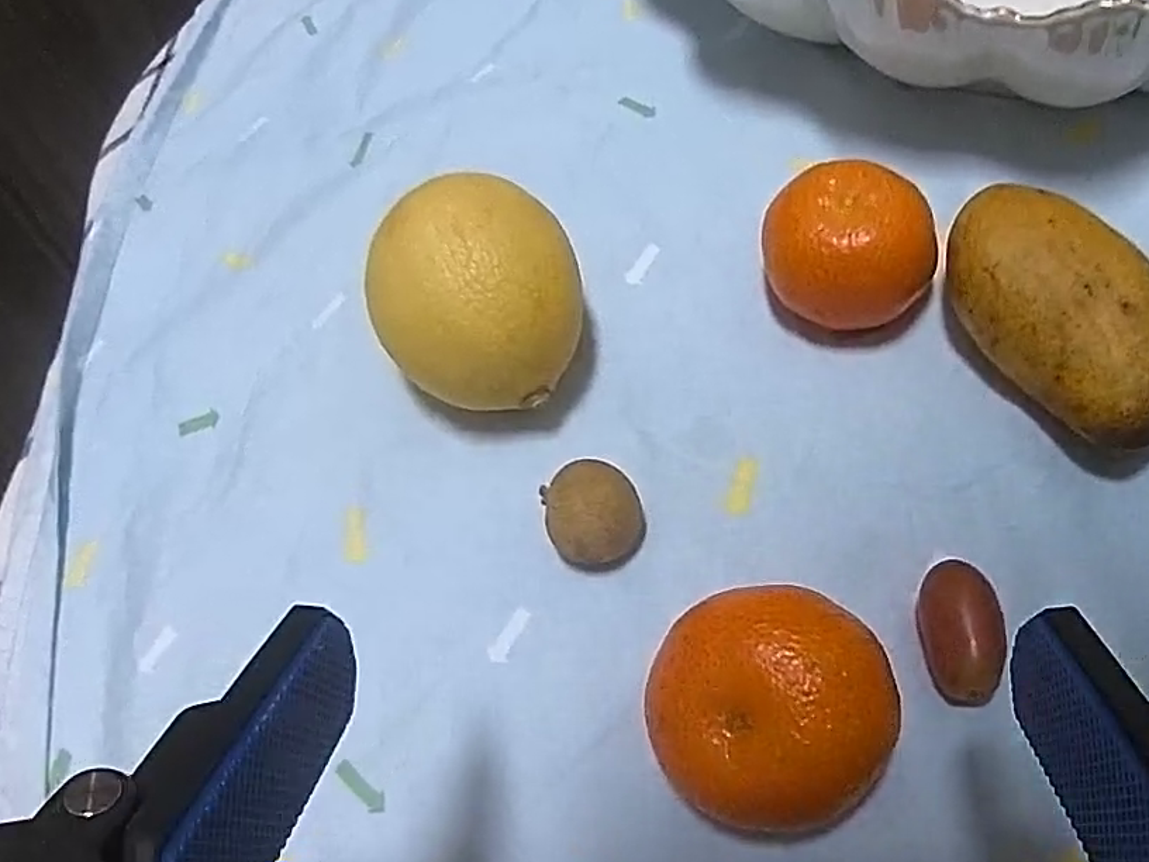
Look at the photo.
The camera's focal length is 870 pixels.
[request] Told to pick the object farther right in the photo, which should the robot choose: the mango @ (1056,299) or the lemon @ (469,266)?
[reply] the mango
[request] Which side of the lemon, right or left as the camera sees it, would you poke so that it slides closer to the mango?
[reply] left
